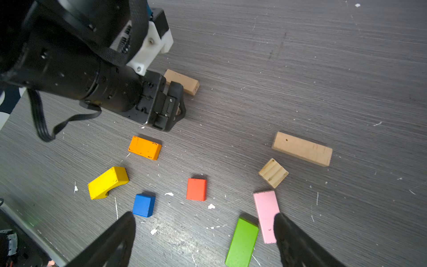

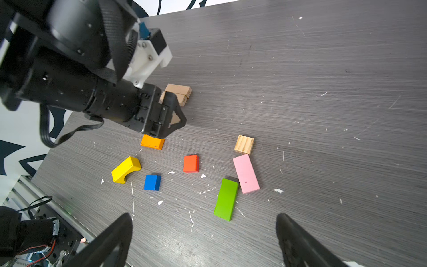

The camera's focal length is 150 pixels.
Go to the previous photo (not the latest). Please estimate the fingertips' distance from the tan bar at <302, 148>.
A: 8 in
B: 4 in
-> A
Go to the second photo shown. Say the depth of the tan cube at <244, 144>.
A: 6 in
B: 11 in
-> B
